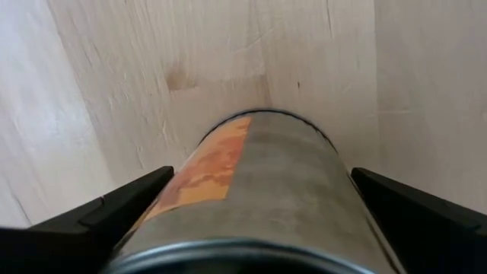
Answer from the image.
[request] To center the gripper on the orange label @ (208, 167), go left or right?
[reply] left
